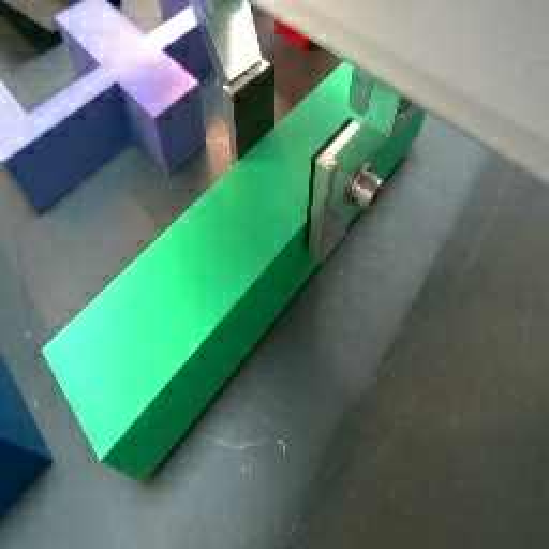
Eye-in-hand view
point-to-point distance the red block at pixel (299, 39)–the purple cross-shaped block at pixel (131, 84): 13 centimeters
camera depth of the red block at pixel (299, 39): 24 centimeters
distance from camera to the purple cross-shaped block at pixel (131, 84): 18 centimeters
